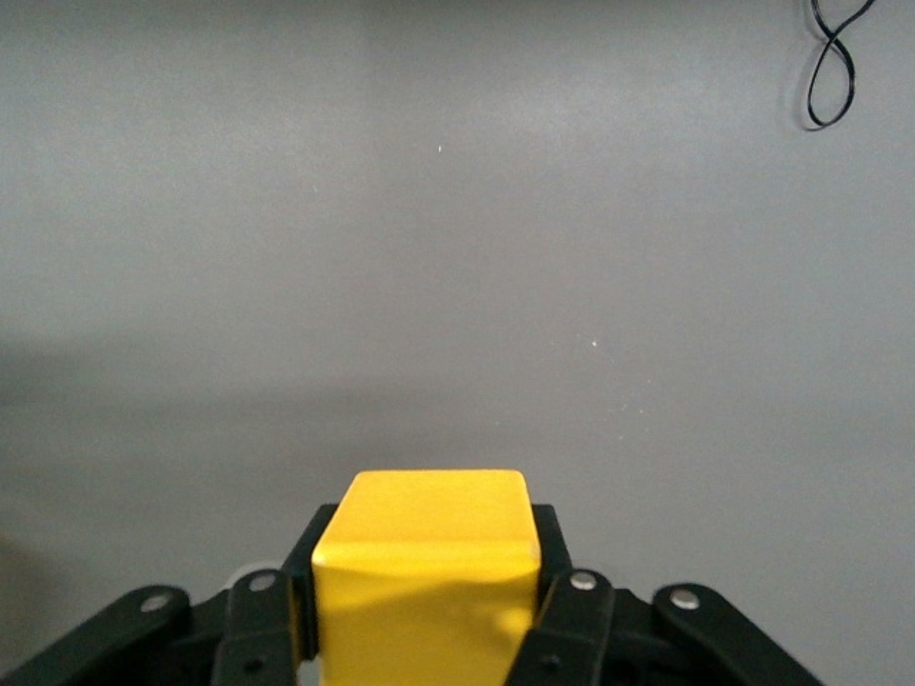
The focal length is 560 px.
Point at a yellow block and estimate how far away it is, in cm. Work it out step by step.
Location: (426, 556)
Edges: (315, 578), (536, 578)
Size in the image = 536 - 315 = 221 px
Physical size ≈ 4.8 cm
Distance = focal length · physical size / size in the image = 560 · 4.8 / 221 = 12.2 cm
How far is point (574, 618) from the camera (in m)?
0.099
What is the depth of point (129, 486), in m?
0.589
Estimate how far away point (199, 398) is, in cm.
56.4
